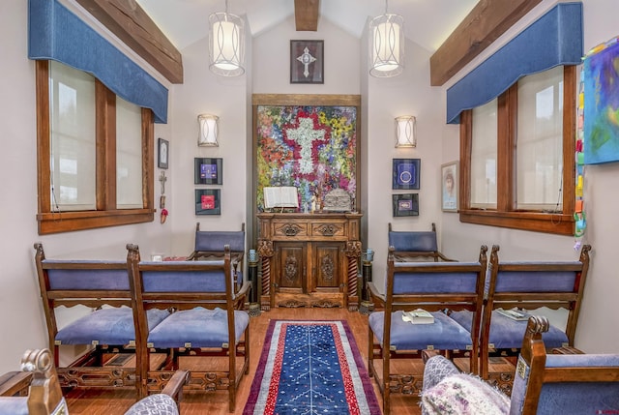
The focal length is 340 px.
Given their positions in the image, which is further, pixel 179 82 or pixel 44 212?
pixel 179 82

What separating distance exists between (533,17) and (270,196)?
10.3 feet

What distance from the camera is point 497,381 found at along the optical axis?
215 cm

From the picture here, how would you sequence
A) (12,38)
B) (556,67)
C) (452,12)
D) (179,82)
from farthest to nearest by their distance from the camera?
1. (179,82)
2. (452,12)
3. (556,67)
4. (12,38)

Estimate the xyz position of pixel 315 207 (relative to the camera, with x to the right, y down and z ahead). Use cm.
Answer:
(9, 0, 475)

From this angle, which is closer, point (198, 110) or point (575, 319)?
point (575, 319)

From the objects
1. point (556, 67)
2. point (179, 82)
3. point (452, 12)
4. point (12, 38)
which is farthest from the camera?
point (179, 82)

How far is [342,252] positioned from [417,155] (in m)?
1.62

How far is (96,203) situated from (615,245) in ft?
11.8

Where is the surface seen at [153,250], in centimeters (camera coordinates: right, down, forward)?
(-174, 48, 380)

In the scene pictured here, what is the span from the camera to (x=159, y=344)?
2076 millimetres

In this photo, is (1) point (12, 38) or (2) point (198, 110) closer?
(1) point (12, 38)

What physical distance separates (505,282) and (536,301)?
224 mm

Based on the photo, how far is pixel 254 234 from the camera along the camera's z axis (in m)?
4.95

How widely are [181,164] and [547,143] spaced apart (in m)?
3.89

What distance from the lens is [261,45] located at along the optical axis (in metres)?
4.91

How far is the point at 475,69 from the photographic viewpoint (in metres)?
3.36

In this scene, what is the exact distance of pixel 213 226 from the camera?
4414 mm

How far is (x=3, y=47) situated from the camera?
1862 mm

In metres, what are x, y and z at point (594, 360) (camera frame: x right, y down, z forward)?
(0.74, 0.40, 0.89)

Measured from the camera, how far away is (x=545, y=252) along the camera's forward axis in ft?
8.07

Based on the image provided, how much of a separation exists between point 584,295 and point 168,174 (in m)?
4.17

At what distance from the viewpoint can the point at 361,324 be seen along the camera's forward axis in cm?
373
